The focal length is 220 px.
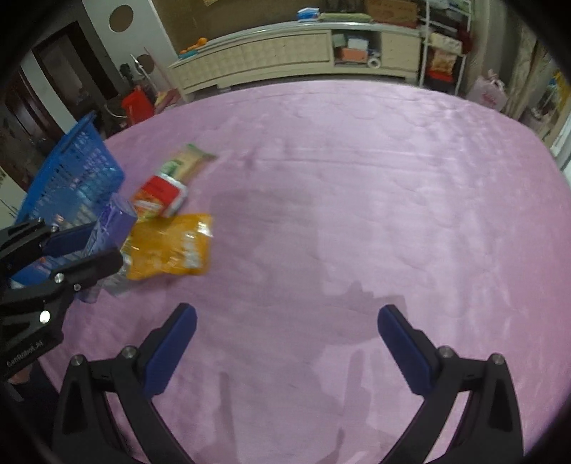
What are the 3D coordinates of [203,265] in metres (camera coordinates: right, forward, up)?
(-0.071, 0.176, -0.019)

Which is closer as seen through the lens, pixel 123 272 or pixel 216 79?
pixel 123 272

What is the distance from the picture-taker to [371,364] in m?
0.121

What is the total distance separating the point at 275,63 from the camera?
1068 mm

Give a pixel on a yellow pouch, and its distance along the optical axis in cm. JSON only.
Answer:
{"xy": [171, 246], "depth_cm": 18.2}

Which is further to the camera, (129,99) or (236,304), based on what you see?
(129,99)

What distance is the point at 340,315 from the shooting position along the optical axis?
141mm

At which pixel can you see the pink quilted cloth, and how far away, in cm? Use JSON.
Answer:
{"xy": [357, 178], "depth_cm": 18.9}

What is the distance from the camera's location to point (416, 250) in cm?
15.0

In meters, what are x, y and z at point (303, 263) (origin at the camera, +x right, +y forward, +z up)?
(0.013, 0.162, -0.016)

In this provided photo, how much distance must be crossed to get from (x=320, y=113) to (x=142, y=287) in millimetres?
289

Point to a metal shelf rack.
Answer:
[443, 46]

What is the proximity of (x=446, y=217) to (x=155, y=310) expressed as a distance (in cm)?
27.5

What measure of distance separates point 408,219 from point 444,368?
0.443ft

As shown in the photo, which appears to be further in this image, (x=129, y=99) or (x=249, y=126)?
(x=129, y=99)

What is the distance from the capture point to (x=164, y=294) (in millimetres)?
170

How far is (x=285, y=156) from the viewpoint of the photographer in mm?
216

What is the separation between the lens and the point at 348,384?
0.118m

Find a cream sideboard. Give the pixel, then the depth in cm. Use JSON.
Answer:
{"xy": [285, 57], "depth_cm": 102.2}

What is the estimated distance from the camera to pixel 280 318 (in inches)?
5.79

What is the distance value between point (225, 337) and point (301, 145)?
0.200 meters
